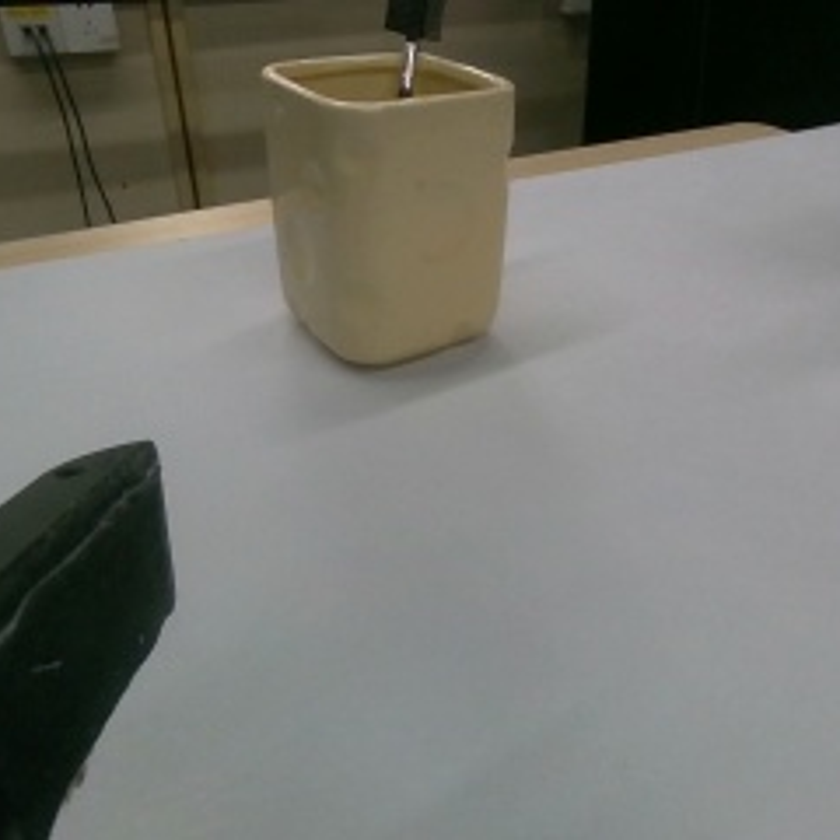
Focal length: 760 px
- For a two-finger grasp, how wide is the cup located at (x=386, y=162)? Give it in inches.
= 4
